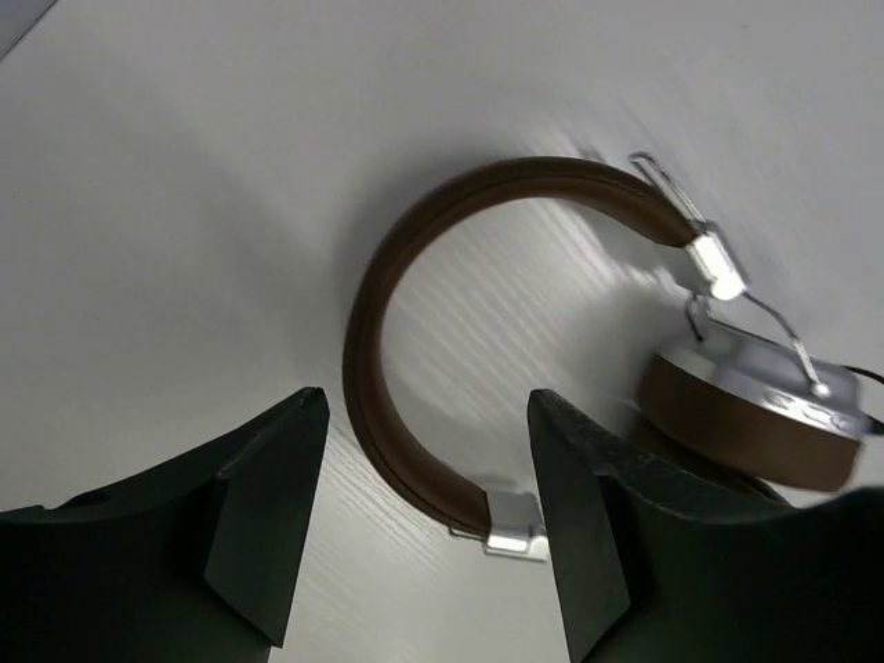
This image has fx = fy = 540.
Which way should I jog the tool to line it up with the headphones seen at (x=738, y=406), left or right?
Hmm, right.
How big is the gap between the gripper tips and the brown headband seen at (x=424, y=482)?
I'd put it at 67 mm.
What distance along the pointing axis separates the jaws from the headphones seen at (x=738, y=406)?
Roughly 15 mm ahead of the tips.
